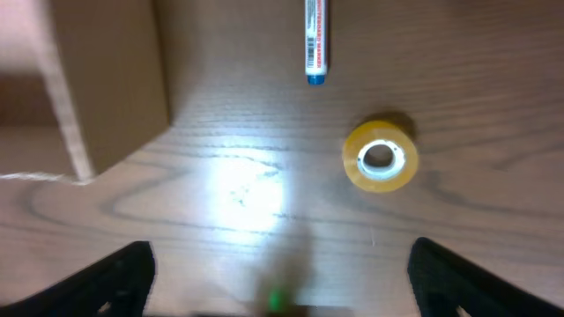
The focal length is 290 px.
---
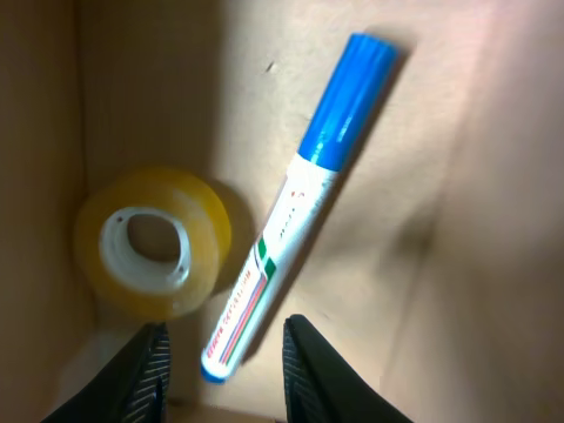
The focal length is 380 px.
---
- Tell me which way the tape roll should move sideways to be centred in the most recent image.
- Right
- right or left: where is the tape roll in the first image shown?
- Right
